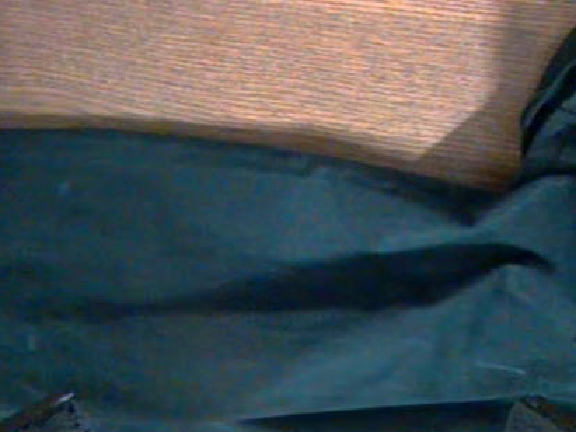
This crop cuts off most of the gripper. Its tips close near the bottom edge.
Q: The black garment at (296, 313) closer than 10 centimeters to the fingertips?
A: nope
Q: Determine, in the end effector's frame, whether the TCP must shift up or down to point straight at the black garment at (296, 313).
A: down
